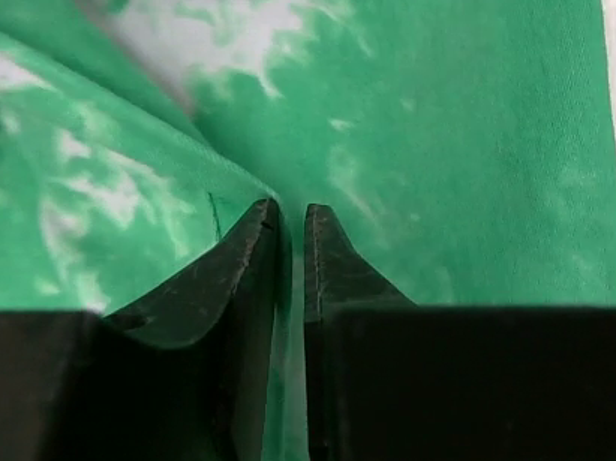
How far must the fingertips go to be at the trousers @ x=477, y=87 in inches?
2.7 in
